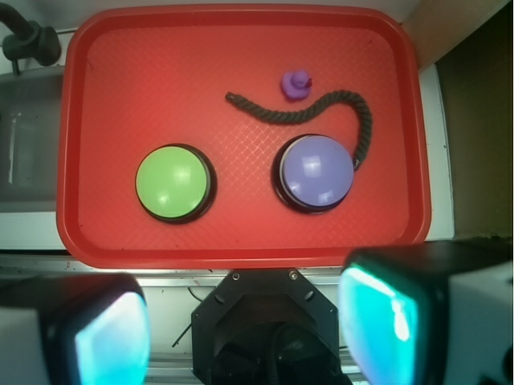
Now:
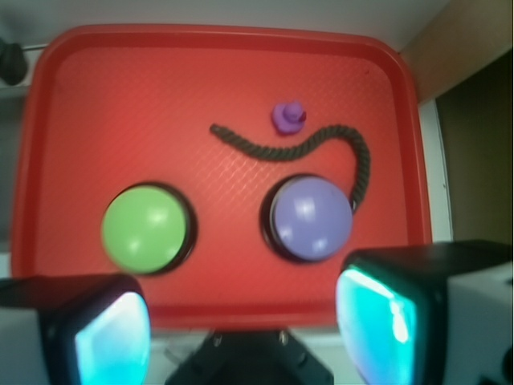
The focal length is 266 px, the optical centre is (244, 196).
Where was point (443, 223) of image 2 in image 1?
[443, 181]
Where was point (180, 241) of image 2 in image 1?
[201, 194]
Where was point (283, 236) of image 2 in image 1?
[292, 189]
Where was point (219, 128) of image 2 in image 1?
[233, 96]
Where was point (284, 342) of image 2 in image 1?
[294, 279]
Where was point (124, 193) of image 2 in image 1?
[153, 154]
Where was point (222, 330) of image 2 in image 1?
[240, 268]
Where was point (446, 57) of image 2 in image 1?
[440, 24]
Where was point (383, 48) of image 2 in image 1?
[384, 18]
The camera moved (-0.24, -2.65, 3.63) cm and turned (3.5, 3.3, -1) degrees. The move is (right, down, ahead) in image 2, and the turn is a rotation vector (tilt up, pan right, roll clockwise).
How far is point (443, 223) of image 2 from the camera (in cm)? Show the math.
Same point in image 1: (443, 181)
Lens distortion: too large to triangulate
Estimated depth ≈ 29.3 cm
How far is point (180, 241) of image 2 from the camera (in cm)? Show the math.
Same point in image 1: (201, 194)
Lens distortion: small
With the camera's turn undone = (201, 194) rotated by (-3.5, -3.3, 1) degrees = (185, 209)
Parallax in y = 209 - 241 = -32 px
Pixels from centre = 209 - 196 = 13 px
Depth = (focal length · move down - pixels from centre · move ahead) / parallax = (266 · (-2.65) - 13 · 3.63) / (-32) = (-704.9 - 47.19) / (-32) = -752.09 / (-32) = 23.5 cm
